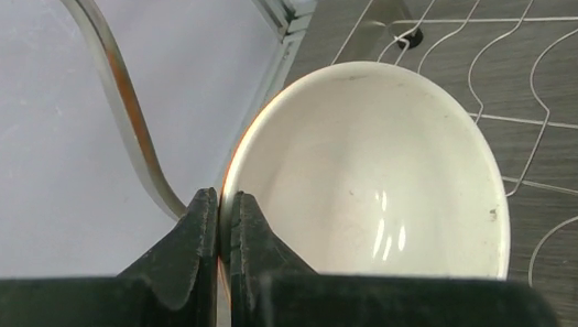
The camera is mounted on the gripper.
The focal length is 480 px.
Question: Estimate the camera's range to the spot at pixel (498, 87). I need it in centimetres.
Answer: It's 38.4 centimetres away.

Question: For the spot at pixel (211, 241) and the spot at pixel (383, 261), whose distance to the camera is larger?
Answer: The spot at pixel (383, 261) is further away.

Question: How far away does the spot at pixel (570, 86) sit from the point where this was shot, in centimetres?
Answer: Around 35.2 centimetres.

